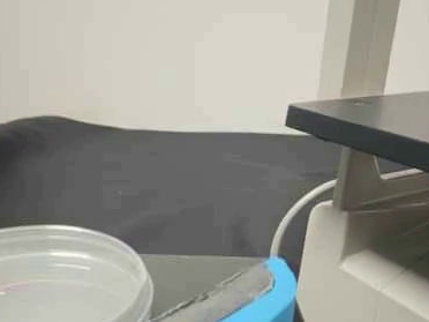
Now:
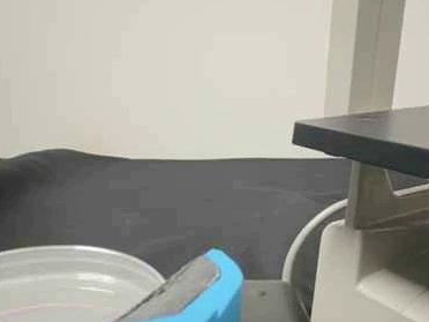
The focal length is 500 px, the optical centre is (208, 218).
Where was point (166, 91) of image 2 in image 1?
[161, 62]
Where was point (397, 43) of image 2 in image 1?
[392, 29]
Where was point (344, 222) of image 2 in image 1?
[331, 202]
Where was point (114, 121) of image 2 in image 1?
[108, 90]
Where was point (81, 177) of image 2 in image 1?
[73, 146]
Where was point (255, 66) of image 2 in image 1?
[252, 40]
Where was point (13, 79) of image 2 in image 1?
[5, 42]
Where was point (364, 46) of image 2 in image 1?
[361, 31]
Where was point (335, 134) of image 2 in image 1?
[327, 119]
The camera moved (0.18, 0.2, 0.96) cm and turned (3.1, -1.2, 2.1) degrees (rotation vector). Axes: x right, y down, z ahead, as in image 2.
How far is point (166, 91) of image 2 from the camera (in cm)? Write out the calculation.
Match in image 1: (161, 62)
Lens distortion: small
With the camera's turn undone = (161, 62) rotated by (-3.1, 1.2, -2.1) degrees = (167, 93)
Shift in y = 93 - 91 = 2 px, too small to triangulate
Estimated depth: about 116.9 cm
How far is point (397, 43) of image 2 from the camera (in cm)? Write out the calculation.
Match in image 1: (392, 29)
Lens distortion: small
With the camera's turn undone = (392, 29) rotated by (-3.1, 1.2, -2.1) degrees = (394, 51)
Shift in y = 51 - 43 = 8 px, too small to triangulate
Estimated depth: about 30.2 cm
